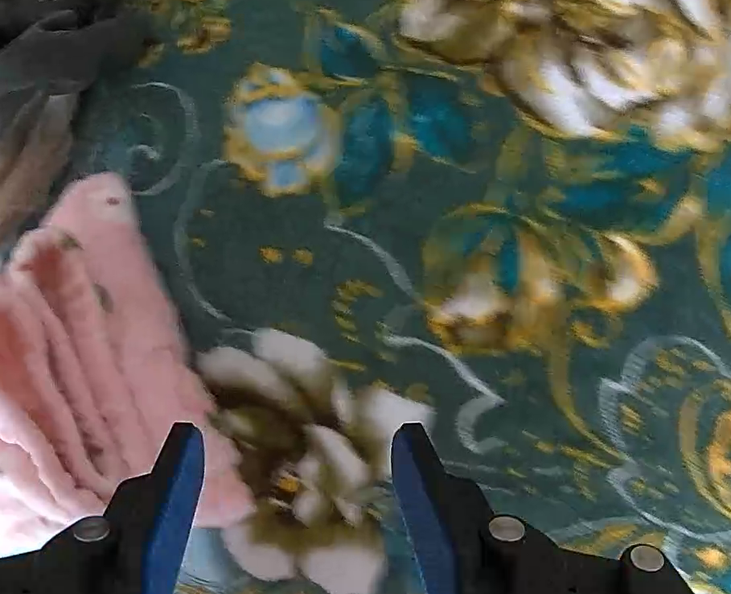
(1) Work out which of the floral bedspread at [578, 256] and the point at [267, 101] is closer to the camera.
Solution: The floral bedspread at [578, 256].
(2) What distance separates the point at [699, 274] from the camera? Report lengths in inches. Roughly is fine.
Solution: Around 7 inches.
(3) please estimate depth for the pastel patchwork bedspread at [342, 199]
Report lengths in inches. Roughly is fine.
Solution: Not visible.
